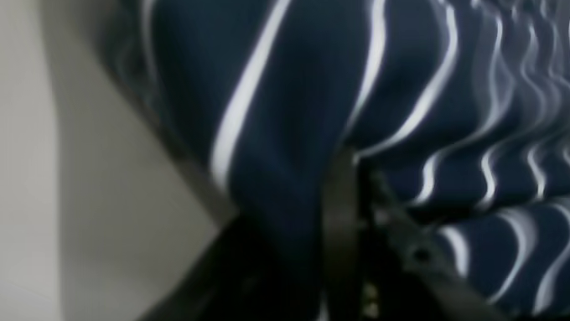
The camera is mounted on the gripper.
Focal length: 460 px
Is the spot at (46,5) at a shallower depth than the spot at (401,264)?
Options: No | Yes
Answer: No
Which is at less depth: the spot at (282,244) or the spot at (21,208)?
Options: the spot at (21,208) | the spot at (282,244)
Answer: the spot at (282,244)
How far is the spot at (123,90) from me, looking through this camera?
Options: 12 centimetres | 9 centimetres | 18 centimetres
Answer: 18 centimetres
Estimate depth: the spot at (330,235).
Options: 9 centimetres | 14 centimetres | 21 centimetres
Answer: 9 centimetres
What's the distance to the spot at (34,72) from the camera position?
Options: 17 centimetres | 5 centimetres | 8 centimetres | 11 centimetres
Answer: 17 centimetres
